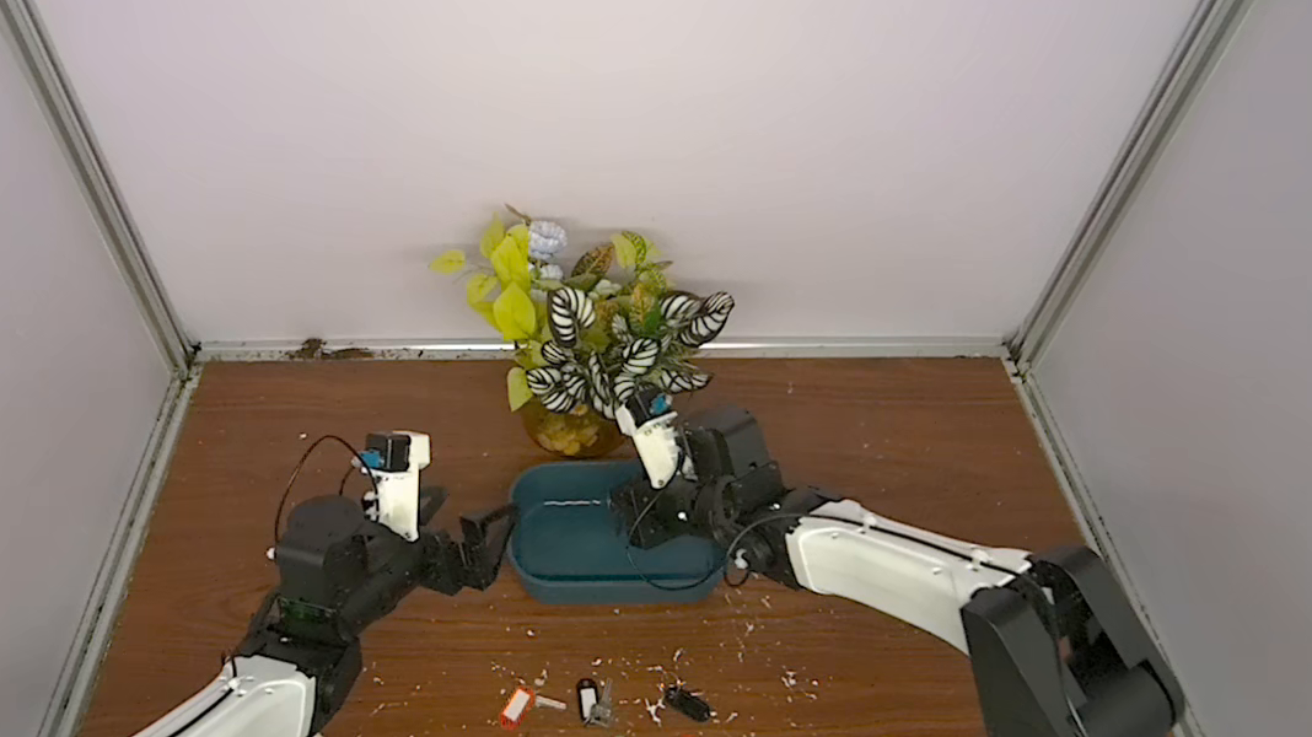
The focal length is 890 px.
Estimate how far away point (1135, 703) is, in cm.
51.3
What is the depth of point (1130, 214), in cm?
105.7
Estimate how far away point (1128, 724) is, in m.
0.510
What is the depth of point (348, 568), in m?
0.683
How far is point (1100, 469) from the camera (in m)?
1.149
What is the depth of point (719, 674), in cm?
93.7
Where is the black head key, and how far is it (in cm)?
(683, 701), 91.3 cm
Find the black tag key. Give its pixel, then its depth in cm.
(591, 709), 90.9 cm
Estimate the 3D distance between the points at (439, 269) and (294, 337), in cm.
36.4
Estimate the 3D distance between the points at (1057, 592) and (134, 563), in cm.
94.7
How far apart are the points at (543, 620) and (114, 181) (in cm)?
72.8
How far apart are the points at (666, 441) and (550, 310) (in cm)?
17.4
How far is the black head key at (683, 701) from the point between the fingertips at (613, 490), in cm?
22.8
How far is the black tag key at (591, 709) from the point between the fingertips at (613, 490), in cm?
22.6
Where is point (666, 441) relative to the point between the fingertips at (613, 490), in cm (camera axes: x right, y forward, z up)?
4.4, -9.8, 5.4
